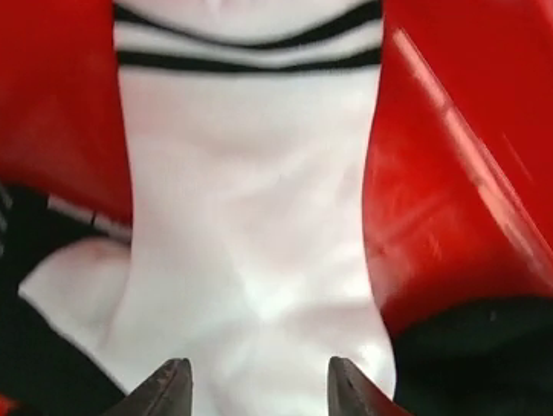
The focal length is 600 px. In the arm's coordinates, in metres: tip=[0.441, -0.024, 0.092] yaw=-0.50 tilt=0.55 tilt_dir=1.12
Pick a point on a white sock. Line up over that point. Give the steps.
White sock: at (248, 285)
Spot straight below the gripper: (262, 313)
Gap right in the image ≈ -0.004 m
Gap up in the image ≈ 0.009 m
Image right, in the arm's axes = (cos(yaw), sin(yaw)) = (cos(-0.50), sin(-0.50)) = (0.878, -0.479)
Image up, in the arm's axes = (-sin(yaw), cos(yaw)) = (0.479, 0.878)
Move = gap right × image right + gap up × image up = -0.004 × (0.878, -0.479) + 0.009 × (0.479, 0.878) = (0.001, 0.010) m
Target = tip + move = (0.441, -0.024) + (0.001, 0.010) = (0.442, -0.014) m
Distance to move = √(0.001² + 0.010²) = 0.010 m
Lined up already (within 0.02 m)? 0.010 < 0.02, so yes
